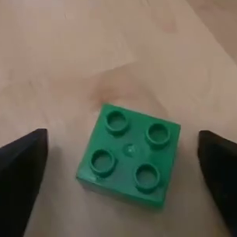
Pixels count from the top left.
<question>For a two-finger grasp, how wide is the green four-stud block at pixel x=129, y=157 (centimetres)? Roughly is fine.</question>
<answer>3 cm</answer>
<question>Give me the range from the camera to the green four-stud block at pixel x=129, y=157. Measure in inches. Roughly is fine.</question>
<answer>3 in</answer>
